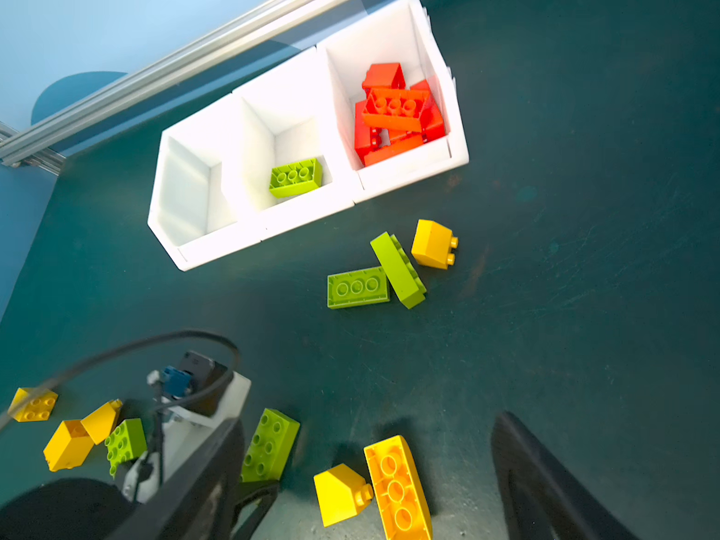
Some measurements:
Who is nearer to the camera, the yellow cube brick @ 435,241 or the larger yellow lego @ 401,501?
The larger yellow lego
Width of the yellow cube brick @ 435,241 greater than 3 inches? (yes/no)
No
